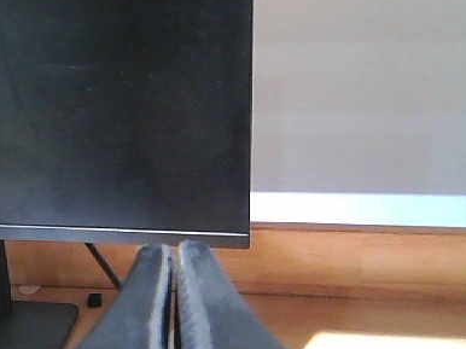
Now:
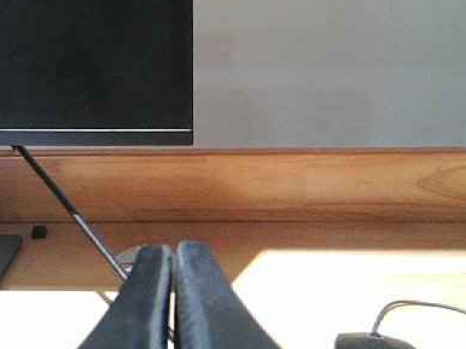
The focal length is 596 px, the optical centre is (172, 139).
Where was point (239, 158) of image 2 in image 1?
[294, 234]
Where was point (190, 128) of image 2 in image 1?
[247, 231]
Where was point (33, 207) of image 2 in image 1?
[89, 272]
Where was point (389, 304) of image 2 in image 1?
out of view
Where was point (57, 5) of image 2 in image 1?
[119, 114]
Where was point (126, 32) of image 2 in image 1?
[185, 140]
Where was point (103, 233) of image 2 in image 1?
hidden
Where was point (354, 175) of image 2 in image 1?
[412, 255]
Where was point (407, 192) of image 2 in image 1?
out of view
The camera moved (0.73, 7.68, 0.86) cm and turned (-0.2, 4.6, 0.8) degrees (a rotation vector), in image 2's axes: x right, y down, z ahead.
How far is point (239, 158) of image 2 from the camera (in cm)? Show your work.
In image 1: (294, 234)
Lens distortion: small
With the camera's turn undone = (294, 234) rotated by (0.2, -4.6, -0.8) degrees = (246, 229)
Shift in y = 229 - 158 = 71 px
Pixels from centre = 229 - 139 = 90 px
Depth = (focal length * move down - pixels from centre * move ahead) / shift = (596 * 7.68 - 90 * 0.86) / 71 = (4577.28 - 77.4) / 71 = 4499.88 / 71 = 63.4 cm
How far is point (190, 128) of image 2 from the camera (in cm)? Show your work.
In image 1: (247, 231)
Lens distortion: small
With the camera's turn undone = (247, 231) rotated by (0.2, -4.6, -0.8) degrees = (200, 228)
Shift in y = 228 - 128 = 100 px
Pixels from centre = 228 - 139 = 89 px
Depth = (focal length * move down - pixels from centre * move ahead) / shift = (596 * 7.68 - 89 * 0.86) / 100 = (4577.28 - 76.54) / 100 = 4500.74 / 100 = 45.0 cm
